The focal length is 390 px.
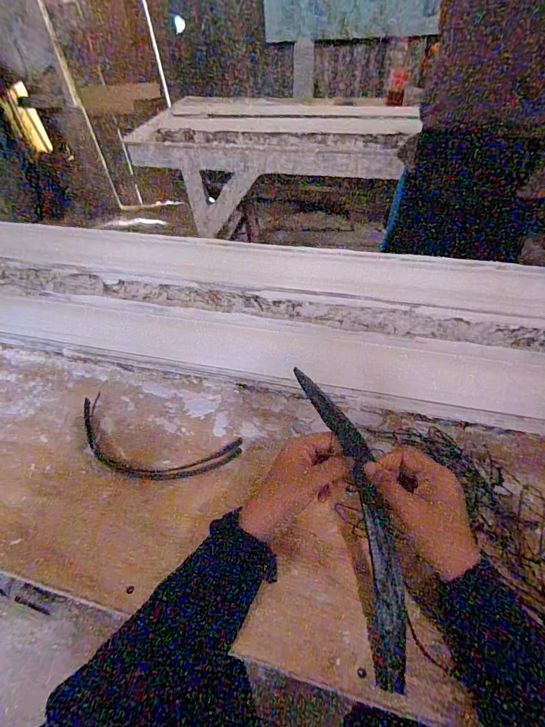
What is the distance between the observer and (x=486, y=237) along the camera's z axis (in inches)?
40.65

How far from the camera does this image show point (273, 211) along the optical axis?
5.050ft

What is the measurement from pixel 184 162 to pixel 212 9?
122.2 centimetres

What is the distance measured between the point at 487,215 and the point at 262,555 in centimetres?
102.4

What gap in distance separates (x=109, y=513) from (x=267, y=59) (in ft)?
7.845

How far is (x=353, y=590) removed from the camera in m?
0.380

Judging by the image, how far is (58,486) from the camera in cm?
48.2

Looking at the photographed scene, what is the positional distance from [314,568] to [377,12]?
2421 mm

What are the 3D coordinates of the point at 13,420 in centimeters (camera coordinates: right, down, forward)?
(-37.1, 8.1, 55.3)

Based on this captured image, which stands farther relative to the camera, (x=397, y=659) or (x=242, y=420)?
(x=242, y=420)

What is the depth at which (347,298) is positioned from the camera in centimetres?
62.6

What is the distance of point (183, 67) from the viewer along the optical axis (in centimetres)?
219.9

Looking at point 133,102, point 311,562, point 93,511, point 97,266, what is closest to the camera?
point 311,562

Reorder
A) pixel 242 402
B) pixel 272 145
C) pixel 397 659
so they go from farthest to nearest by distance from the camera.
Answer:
pixel 272 145 > pixel 242 402 > pixel 397 659

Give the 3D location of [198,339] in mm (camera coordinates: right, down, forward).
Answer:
(-115, -37, 604)

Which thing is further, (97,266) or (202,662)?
(97,266)

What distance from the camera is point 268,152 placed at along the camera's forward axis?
1.383 meters

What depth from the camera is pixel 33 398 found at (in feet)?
1.898

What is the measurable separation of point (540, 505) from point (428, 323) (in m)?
0.289

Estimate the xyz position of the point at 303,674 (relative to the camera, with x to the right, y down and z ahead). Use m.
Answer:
(0.028, 0.280, 0.348)

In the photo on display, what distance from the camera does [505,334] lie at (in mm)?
578

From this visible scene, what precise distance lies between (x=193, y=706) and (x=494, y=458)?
15.74 inches

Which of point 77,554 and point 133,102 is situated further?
point 133,102
